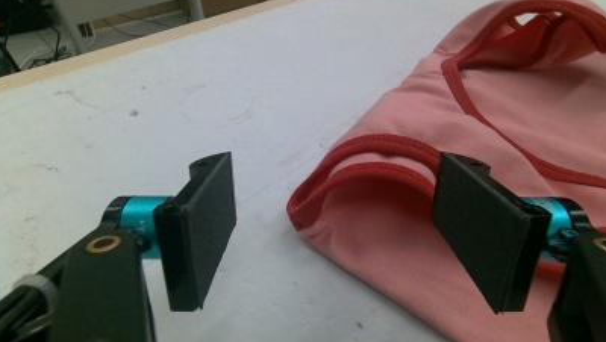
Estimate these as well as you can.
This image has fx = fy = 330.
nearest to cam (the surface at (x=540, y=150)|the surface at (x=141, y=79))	the surface at (x=540, y=150)
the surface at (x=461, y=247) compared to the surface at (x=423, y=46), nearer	the surface at (x=461, y=247)
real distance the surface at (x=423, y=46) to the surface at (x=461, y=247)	256 mm
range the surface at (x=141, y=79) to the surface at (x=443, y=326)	253 mm
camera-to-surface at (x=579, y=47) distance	229 mm
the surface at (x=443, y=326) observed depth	118 mm
